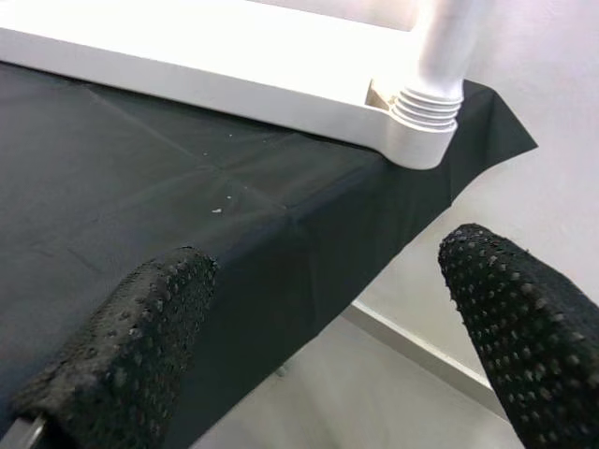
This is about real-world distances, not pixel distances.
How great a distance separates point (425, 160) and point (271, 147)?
0.131 m

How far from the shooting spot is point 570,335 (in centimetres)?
6.0

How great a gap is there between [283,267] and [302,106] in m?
0.157

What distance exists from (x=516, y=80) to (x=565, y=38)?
7.2 centimetres

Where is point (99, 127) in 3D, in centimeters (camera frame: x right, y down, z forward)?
(-16.3, -7.8, 29.8)

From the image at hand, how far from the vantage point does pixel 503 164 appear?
60.1cm

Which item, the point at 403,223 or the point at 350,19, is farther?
the point at 350,19

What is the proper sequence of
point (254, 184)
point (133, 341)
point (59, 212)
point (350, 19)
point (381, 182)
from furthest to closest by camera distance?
point (350, 19)
point (381, 182)
point (254, 184)
point (59, 212)
point (133, 341)

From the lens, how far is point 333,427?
791 millimetres

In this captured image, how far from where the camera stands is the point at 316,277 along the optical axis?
27.6 centimetres

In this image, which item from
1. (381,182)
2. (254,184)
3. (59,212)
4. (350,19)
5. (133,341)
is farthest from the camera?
(350,19)

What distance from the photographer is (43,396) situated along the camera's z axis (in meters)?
0.051

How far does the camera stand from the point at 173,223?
218mm

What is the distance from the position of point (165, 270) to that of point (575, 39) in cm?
62.0

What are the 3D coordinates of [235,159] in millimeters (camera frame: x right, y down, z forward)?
(-53, -50, 289)

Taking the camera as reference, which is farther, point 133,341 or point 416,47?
point 416,47

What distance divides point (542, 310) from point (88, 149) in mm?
293

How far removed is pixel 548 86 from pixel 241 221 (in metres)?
0.522

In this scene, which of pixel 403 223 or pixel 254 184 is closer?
pixel 254 184

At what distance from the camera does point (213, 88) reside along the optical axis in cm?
33.7

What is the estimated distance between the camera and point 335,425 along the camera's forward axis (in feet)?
2.604

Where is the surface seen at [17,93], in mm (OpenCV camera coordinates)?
(-256, -118, 332)

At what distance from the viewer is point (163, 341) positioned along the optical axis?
0.227 feet
